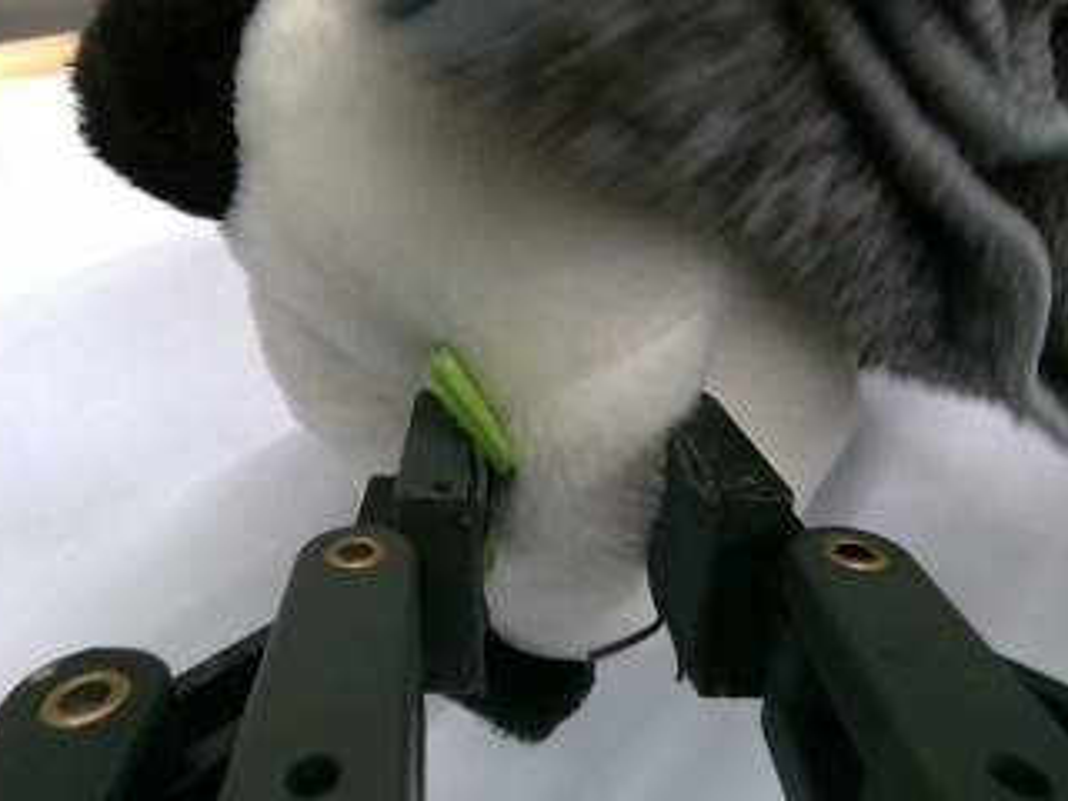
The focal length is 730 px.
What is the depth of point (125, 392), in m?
0.201
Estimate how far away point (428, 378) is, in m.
0.096
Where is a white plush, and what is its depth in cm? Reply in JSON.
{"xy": [422, 241], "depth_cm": 10.8}
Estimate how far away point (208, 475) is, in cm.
19.1
